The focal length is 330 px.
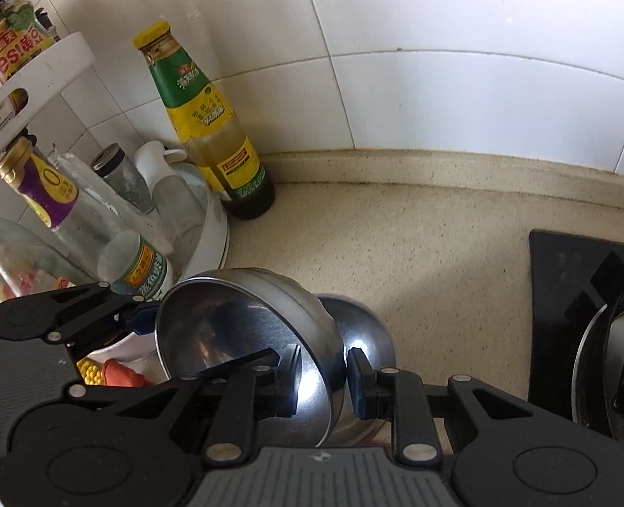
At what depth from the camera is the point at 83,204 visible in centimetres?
22.7

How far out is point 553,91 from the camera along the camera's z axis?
23.2 cm

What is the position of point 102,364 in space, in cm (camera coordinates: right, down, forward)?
(-27.2, 13.8, 34.9)

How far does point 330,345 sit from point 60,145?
573 millimetres

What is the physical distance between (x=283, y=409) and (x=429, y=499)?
0.06 meters

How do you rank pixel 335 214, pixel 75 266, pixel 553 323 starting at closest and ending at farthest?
pixel 553 323
pixel 75 266
pixel 335 214

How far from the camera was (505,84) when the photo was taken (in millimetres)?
252

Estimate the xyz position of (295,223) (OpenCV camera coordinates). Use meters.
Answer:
(-0.020, -0.036, 0.407)

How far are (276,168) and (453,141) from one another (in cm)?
22.8

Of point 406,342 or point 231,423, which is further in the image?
point 406,342

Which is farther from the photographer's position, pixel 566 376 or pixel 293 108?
pixel 293 108

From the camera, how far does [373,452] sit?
2.12 inches

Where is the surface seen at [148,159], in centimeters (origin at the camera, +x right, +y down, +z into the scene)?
(-23.8, -14.0, 43.0)

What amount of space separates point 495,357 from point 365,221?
0.675 feet

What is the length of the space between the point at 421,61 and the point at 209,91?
8.28 inches

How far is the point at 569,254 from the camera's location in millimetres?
272

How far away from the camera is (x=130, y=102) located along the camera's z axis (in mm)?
402

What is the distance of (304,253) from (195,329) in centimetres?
22.0

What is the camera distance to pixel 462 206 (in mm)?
350

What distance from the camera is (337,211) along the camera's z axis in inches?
15.64

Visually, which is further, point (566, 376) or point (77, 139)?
point (77, 139)

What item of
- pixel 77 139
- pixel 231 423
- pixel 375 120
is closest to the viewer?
pixel 231 423

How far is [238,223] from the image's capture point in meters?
0.44
